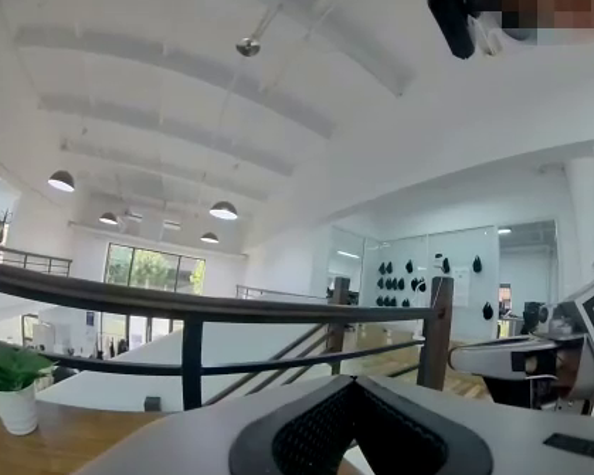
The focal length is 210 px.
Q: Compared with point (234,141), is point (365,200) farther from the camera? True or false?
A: false
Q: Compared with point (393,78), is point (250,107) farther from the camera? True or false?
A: true
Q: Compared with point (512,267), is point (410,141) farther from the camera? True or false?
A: false
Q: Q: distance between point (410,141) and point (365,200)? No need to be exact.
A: around 0.9 m
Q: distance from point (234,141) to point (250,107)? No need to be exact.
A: around 1.1 m
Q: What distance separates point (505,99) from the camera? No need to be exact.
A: around 1.2 m
